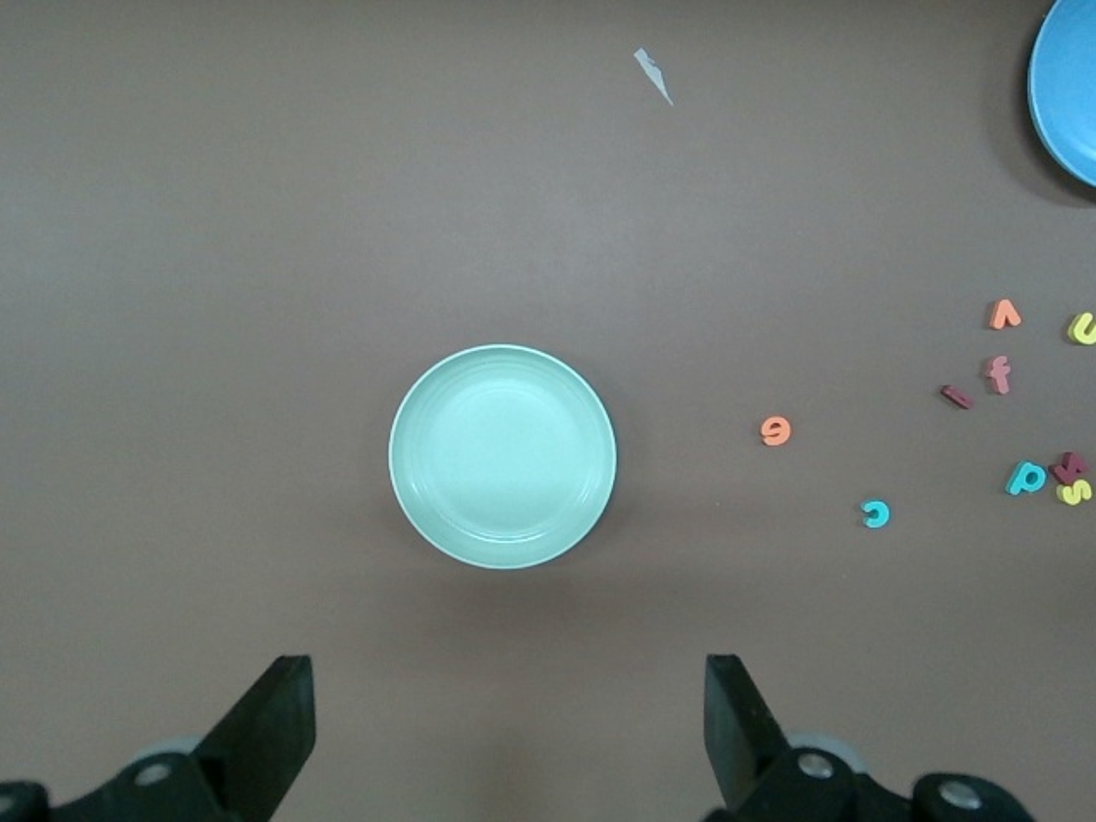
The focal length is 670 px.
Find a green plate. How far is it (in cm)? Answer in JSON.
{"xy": [500, 446], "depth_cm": 59.2}
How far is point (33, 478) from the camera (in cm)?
61.2
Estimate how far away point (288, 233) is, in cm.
58.2
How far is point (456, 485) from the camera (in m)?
0.60
